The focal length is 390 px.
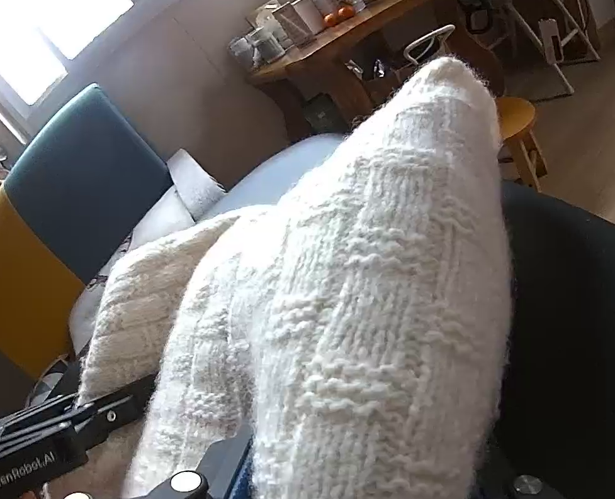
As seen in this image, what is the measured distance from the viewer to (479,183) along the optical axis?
0.107m

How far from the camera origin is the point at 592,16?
0.986 metres

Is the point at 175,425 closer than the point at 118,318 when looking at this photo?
Yes

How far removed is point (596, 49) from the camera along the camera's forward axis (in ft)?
3.514

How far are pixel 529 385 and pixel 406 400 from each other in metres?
0.089

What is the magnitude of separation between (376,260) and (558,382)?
9.6 centimetres

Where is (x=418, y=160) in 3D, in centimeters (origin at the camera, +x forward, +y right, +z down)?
(10.5, 3.1, -2.6)

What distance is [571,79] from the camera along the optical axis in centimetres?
105.4

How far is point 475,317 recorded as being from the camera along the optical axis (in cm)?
8.3

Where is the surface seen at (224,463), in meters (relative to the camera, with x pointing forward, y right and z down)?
(0.079, -0.021, 0.049)

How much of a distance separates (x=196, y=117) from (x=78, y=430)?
1.193 metres

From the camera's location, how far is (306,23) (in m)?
0.914

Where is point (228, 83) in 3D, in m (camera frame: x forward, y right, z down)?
(1.178, -0.270, -0.550)

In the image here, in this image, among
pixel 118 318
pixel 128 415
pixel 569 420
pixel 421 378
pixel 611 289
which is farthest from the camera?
pixel 118 318

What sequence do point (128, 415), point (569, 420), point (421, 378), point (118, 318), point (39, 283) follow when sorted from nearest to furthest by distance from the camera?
point (421, 378) < point (569, 420) < point (128, 415) < point (118, 318) < point (39, 283)

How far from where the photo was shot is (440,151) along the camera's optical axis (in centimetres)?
10.8

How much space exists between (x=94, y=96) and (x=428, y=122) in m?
1.057

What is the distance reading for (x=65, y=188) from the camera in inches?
34.99

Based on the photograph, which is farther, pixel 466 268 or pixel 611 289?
pixel 611 289

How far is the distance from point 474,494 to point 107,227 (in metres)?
1.055

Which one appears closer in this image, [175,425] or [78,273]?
[175,425]

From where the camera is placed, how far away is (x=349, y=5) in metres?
0.922
